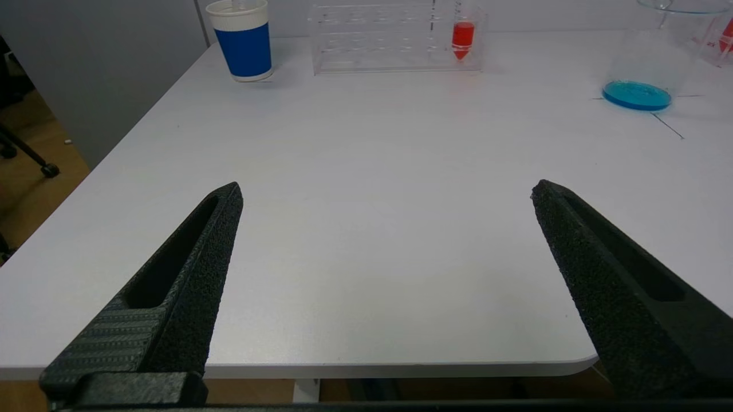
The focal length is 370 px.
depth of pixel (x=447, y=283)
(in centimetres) 26 centimetres.
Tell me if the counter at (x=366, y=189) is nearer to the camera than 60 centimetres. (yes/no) Yes.
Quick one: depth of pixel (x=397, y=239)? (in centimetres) 29 centimetres.
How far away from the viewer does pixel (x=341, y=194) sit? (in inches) 13 inches.
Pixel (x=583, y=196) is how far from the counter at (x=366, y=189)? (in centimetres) 19 centimetres.
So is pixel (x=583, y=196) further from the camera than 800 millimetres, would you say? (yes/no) No.
